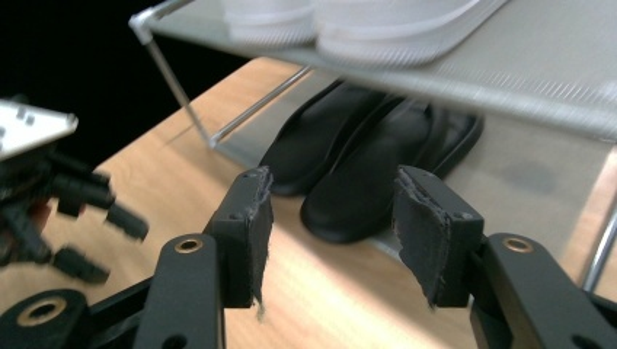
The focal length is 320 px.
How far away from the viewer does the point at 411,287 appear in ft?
0.93

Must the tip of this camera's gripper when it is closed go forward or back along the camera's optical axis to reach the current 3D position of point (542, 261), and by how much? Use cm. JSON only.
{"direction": "back", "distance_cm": 5.0}

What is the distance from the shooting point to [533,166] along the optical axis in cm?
33.2

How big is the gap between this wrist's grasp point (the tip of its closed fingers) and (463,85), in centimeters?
9.3

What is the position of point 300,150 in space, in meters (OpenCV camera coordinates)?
(-0.009, -0.029, 0.388)

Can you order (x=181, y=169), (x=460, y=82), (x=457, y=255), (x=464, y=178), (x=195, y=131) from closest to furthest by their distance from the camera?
1. (x=457, y=255)
2. (x=460, y=82)
3. (x=464, y=178)
4. (x=181, y=169)
5. (x=195, y=131)

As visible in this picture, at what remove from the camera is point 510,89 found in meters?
0.14

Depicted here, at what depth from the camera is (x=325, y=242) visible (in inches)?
13.19

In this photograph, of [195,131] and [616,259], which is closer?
[616,259]

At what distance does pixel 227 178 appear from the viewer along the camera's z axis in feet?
1.44

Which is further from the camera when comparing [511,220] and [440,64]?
[511,220]

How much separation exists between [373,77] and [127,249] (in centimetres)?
37.4

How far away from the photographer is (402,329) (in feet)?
0.86

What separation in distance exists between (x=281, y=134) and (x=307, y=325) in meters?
0.23

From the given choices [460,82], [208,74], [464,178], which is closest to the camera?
[460,82]

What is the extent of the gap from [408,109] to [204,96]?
15.70 inches

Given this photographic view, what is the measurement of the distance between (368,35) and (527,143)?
0.29 metres

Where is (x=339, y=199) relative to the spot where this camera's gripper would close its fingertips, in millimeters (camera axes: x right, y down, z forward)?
(24, 20, 208)

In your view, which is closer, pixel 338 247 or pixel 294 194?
pixel 338 247

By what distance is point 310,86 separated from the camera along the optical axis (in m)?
0.54

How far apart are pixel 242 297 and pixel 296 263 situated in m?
0.26

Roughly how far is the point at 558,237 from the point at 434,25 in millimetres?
236

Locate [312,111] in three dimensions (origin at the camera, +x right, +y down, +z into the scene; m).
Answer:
(0.006, -0.085, 0.429)

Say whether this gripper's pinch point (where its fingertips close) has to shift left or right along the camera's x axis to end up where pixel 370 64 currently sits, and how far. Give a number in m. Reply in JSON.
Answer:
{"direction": "right", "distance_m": 0.026}

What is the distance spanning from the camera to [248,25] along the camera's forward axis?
0.674 feet

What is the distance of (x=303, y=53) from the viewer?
0.671ft

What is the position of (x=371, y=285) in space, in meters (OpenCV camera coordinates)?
(0.059, 0.103, 0.292)
